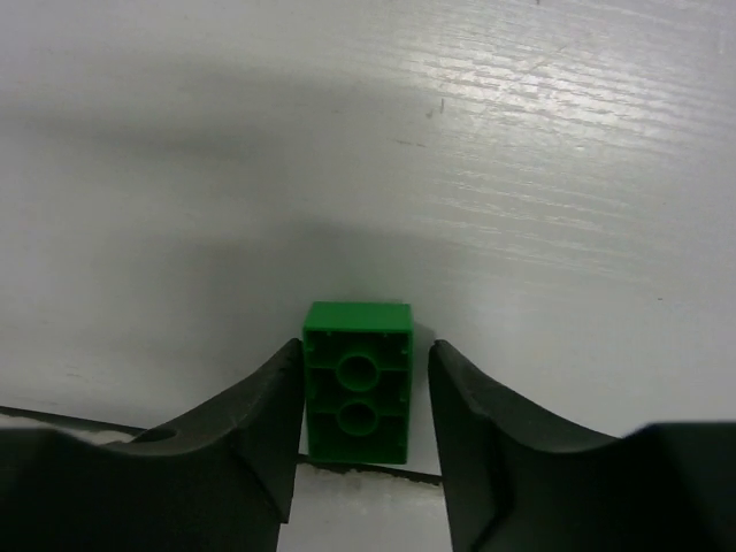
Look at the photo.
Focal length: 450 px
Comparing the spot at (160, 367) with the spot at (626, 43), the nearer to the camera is the spot at (626, 43).
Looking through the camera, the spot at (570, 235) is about 14 cm away.
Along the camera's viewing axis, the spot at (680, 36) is 12 cm out.
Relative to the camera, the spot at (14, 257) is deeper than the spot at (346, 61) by 2 cm.
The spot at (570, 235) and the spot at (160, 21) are 13 cm apart.
